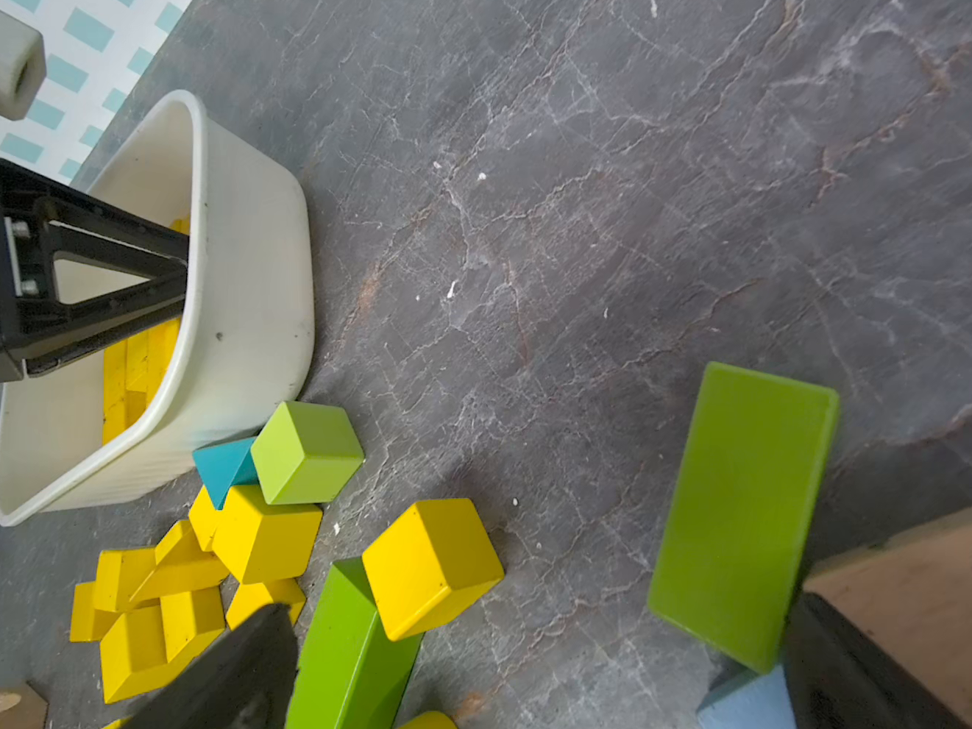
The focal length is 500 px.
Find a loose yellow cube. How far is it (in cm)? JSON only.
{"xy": [431, 567], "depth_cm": 15.3}
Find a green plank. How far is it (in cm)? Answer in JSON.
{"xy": [744, 514], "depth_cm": 10.9}
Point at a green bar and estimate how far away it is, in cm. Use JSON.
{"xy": [348, 666], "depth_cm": 16.6}
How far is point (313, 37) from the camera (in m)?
0.316
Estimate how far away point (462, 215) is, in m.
0.215
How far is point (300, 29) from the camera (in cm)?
32.9
